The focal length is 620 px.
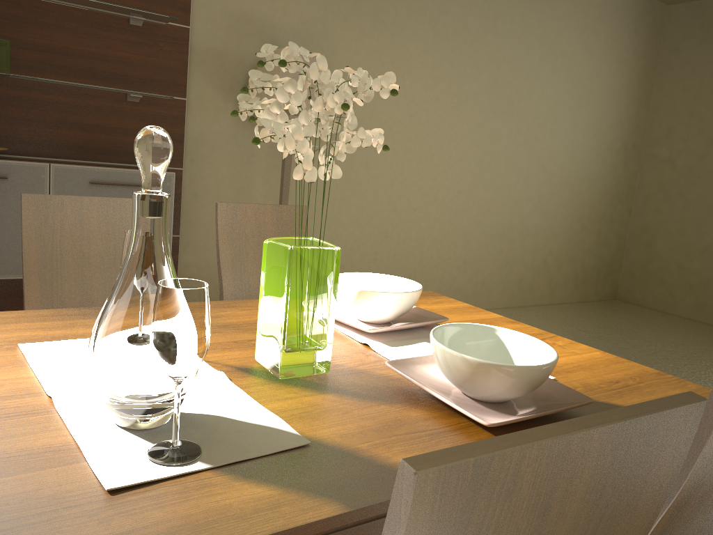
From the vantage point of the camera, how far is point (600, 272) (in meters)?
6.35

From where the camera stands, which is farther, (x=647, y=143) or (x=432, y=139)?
(x=647, y=143)

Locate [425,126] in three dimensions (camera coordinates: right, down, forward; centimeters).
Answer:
(52, -107, 471)

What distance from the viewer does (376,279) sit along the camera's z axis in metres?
1.69

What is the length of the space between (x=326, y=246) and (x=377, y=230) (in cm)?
352

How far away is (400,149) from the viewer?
182 inches

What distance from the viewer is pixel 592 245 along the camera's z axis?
6.18 m

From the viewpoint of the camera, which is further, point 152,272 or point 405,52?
point 405,52

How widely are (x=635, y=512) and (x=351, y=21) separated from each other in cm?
407

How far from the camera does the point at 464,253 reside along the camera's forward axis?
521 cm

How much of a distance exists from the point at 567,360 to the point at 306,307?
2.24ft

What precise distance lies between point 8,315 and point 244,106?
741 millimetres

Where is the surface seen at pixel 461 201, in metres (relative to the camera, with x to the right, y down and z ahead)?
(0.86, -0.54, 5.07)

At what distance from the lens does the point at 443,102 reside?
15.6 ft

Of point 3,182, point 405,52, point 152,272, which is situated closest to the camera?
point 152,272

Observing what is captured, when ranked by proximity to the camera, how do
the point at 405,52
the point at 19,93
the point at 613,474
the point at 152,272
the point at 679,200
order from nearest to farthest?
the point at 613,474 → the point at 152,272 → the point at 19,93 → the point at 405,52 → the point at 679,200

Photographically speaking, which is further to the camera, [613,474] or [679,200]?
[679,200]

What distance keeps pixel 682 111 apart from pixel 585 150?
110 centimetres

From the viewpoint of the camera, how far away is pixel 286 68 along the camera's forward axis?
1025 millimetres

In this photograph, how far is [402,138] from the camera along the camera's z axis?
4611 mm

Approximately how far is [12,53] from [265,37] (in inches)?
56.4

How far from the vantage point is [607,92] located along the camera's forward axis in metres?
5.84

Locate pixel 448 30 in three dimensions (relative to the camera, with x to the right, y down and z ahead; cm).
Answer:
(69, -178, 465)
